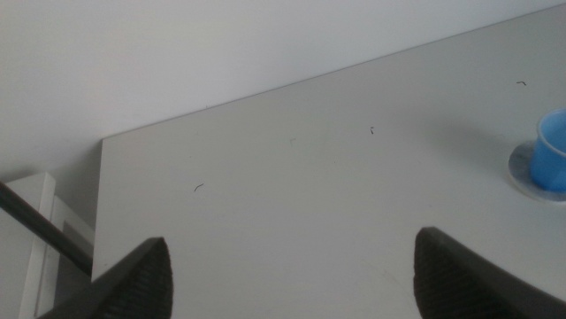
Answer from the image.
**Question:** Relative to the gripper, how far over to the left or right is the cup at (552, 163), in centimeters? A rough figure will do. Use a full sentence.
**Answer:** The side-to-side move that centers the gripper on the cup at (552, 163) is 28 cm to the right.

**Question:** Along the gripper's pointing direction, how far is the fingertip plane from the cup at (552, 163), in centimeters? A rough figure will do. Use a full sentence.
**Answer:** The forward distance from the fingertips along the approach axis to the cup at (552, 163) is 29 cm.

